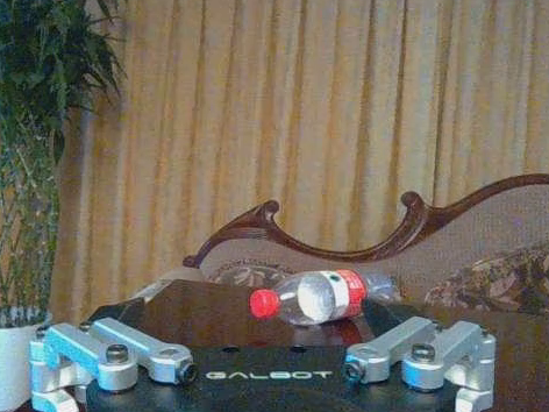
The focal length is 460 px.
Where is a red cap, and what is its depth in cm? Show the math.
Pixel: (264, 299)
Opposite edges: (250, 303), (279, 303)
Size in the image = 279 − 250 = 29 px
Physical size ≈ 3.3 cm
Depth = focal length × physical size ÷ size in the image = 460 × 3.3 ÷ 29 = 52.3 cm
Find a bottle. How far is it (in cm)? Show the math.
Pixel: (311, 298)
Opposite edges: (320, 271), (327, 320)
Size in the image = √((327 − 320)² + (320 − 271)²) = 49 px
Physical size ≈ 5.9 cm
Depth = focal length × physical size ÷ size in the image = 460 × 5.9 ÷ 49 = 55.4 cm
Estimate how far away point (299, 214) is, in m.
2.391
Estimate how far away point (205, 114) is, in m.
2.448
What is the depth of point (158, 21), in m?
2.454
